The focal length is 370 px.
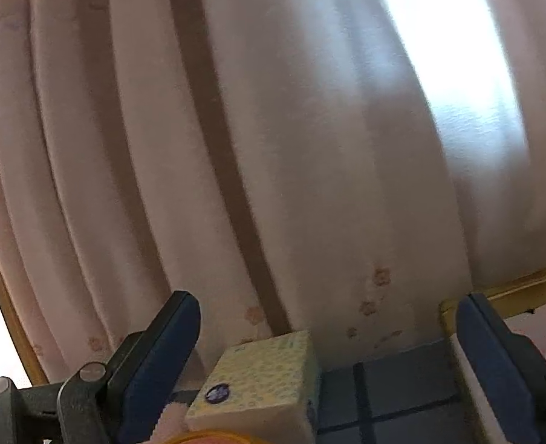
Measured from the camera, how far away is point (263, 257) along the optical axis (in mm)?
368

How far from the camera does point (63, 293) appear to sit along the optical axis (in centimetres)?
39.5

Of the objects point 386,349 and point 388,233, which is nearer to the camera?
point 388,233

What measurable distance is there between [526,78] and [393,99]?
0.480 feet

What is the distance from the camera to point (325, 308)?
0.366 m

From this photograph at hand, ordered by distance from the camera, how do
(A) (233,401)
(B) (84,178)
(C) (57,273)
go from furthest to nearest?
(C) (57,273), (B) (84,178), (A) (233,401)

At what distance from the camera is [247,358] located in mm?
331

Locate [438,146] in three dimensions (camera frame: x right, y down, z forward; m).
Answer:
(0.150, -0.069, 0.312)

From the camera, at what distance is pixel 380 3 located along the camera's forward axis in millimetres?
300

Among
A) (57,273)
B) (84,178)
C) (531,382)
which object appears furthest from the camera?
(57,273)

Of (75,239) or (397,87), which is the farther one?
(75,239)

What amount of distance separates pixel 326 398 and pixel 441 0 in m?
0.407

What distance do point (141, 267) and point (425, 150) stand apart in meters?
0.311

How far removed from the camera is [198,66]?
34.6 centimetres

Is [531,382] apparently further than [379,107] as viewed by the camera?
No

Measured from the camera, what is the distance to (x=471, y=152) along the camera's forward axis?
316 mm

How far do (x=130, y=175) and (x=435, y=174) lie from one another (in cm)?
30.4

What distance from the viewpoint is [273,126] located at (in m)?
0.334

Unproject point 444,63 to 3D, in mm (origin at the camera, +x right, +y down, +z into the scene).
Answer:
(164, -154, 309)

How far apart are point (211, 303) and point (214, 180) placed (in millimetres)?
125

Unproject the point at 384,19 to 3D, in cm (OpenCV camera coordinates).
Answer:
(10.0, -19.0, 30.0)

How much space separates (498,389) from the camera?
7.0 cm

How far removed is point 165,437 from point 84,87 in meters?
0.347
